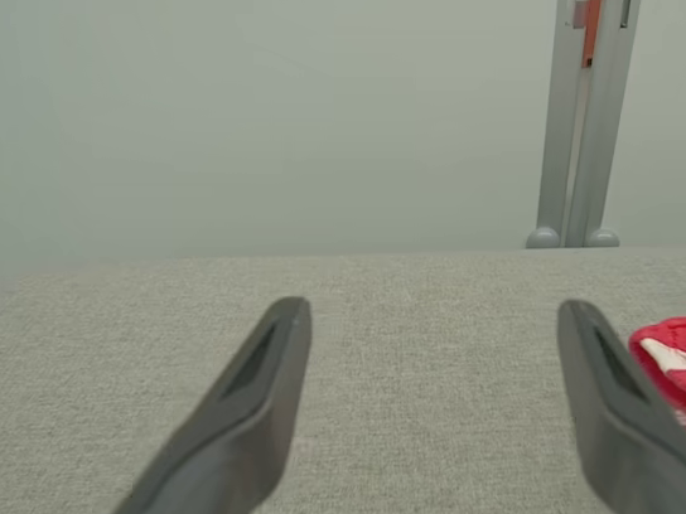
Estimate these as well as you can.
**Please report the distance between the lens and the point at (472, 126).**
66.8 centimeters

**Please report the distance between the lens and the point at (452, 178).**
69.7 centimeters

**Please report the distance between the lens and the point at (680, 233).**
69.6 centimeters

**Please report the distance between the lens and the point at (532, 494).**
22.2 centimeters

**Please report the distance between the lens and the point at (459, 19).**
61.8 centimeters

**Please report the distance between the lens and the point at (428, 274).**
38.9 centimeters

